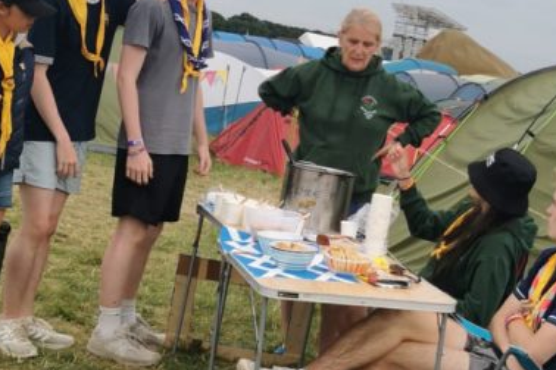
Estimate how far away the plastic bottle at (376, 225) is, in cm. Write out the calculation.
Edge pixels: (384, 193), (371, 258)
Physical size ≈ 25.9 cm
Apparent size = √((384 − 371)² + (258 − 193)²) = 66 px
Focal length ≈ 1030 px
Distance = focal length × physical size ÷ apparent size = 1030 × 25.9 ÷ 66 = 404.2 cm
